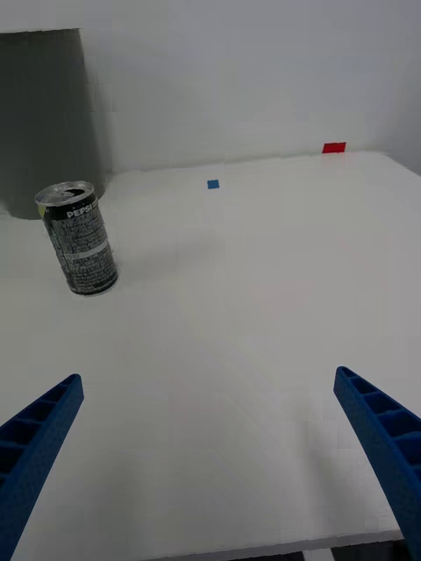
the surface at <185, 525> ↔ the surface at <281, 2> distance - 67 centimeters
sensor-to-surface at <186, 307> distance - 33 centimeters
the surface at <185, 525> depth value - 18 centimeters
